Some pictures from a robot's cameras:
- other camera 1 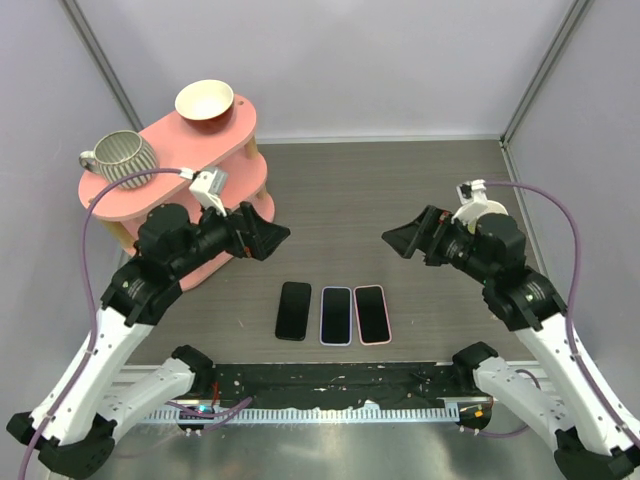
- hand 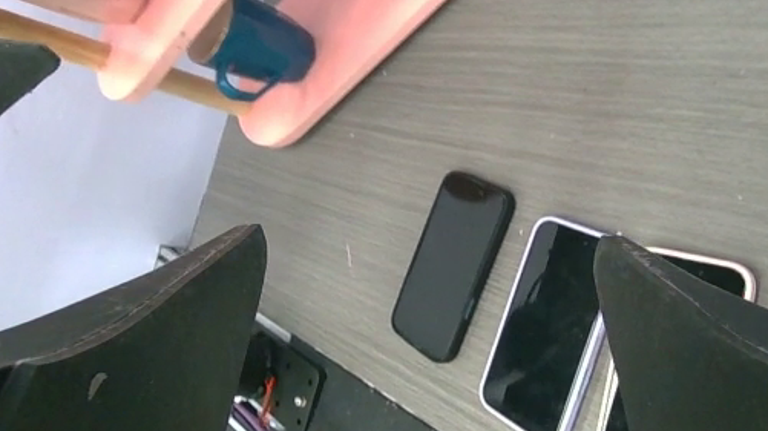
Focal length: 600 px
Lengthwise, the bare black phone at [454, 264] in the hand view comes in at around 15 centimetres.
